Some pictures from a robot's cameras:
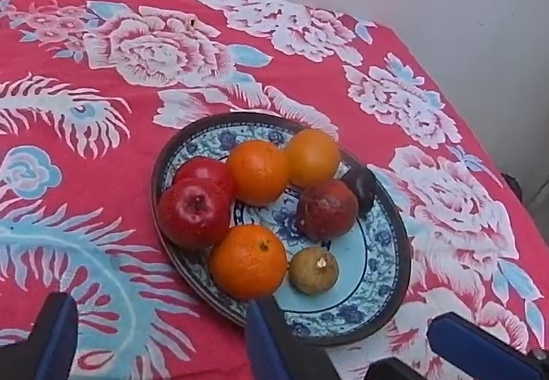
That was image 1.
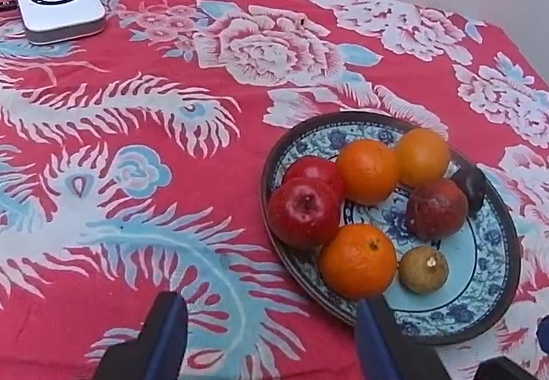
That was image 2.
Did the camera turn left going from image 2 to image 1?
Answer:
no
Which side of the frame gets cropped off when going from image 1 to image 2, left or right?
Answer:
right
